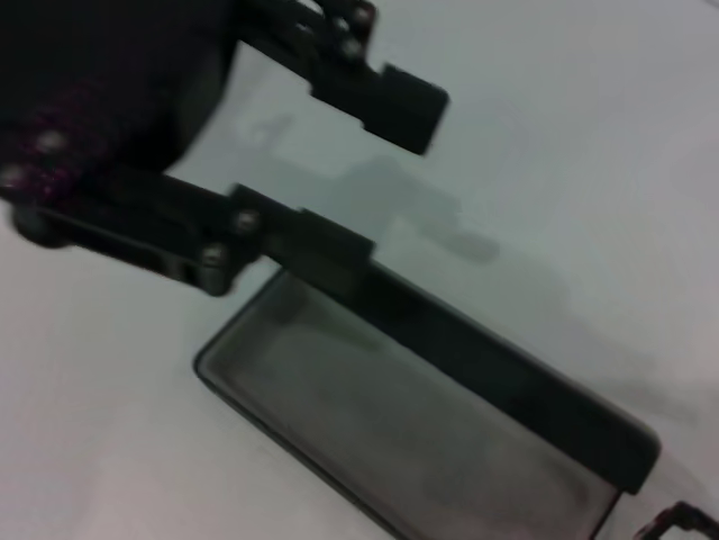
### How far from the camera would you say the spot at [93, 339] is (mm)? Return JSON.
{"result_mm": 284}

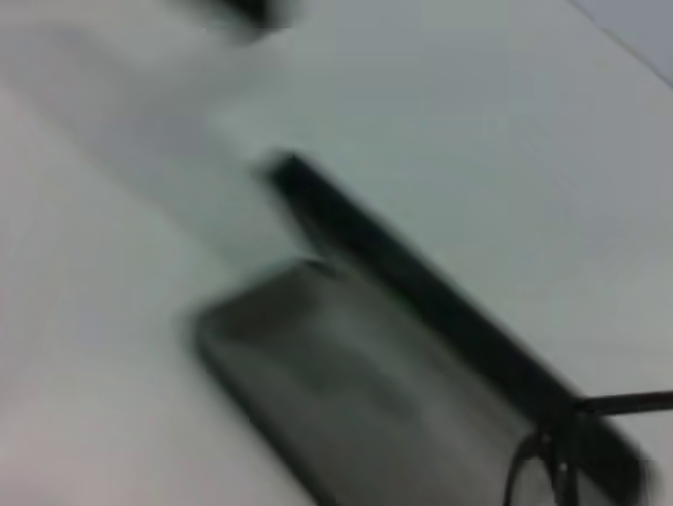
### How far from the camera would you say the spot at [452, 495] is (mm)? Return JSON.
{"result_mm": 279}

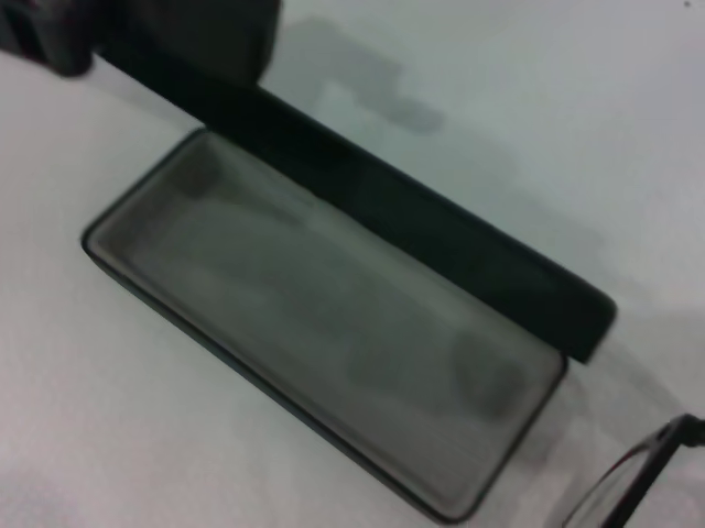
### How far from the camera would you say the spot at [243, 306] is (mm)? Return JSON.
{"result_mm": 226}

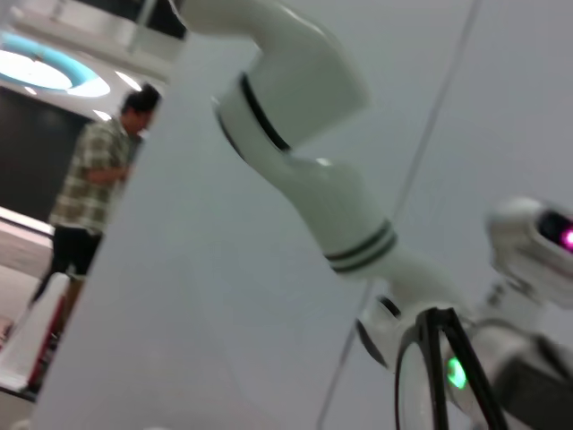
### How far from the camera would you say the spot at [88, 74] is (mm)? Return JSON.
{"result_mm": 4044}

